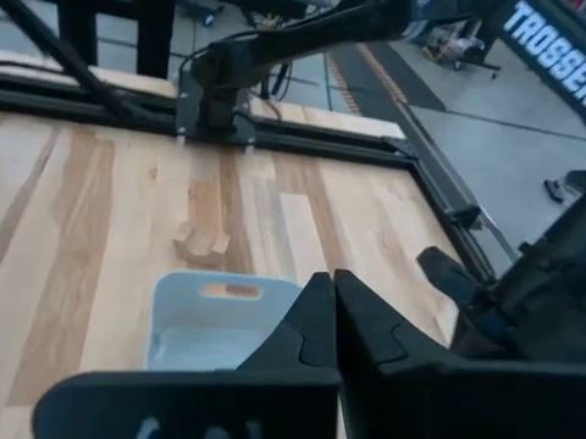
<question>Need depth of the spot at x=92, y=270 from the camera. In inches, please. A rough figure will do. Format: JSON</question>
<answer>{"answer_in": 16}</answer>
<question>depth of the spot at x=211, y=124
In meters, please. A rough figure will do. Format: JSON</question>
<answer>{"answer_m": 0.61}</answer>
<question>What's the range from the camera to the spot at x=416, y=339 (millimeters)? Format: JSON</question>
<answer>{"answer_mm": 67}</answer>
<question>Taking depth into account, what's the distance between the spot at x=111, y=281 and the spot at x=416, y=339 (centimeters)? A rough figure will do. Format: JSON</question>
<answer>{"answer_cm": 40}</answer>
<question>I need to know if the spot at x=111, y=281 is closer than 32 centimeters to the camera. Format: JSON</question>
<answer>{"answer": false}</answer>
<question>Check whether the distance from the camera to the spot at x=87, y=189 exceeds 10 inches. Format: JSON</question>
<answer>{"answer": true}</answer>
